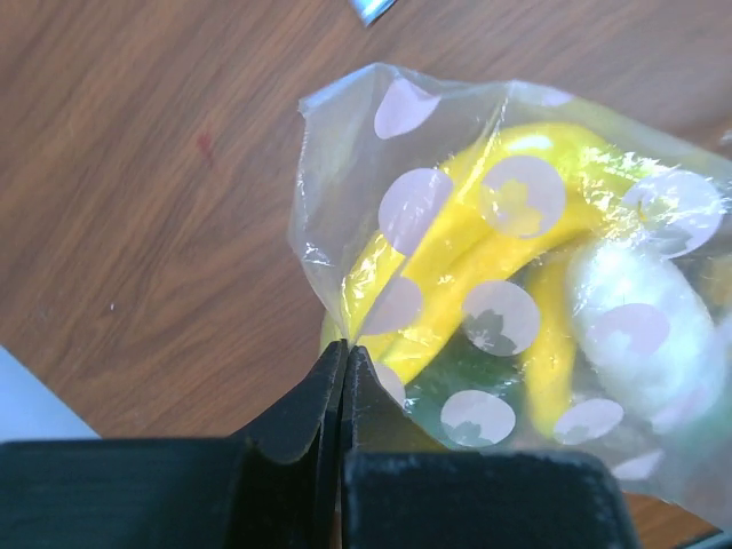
The spot at pixel (69, 415) appears at a camera distance of 13.6 inches.
Of the two, the spot at pixel (73, 344) and the spot at pixel (105, 116), the farther is the spot at pixel (73, 344).
The distance between the lens and the spot at pixel (297, 267) is 11.0 inches.
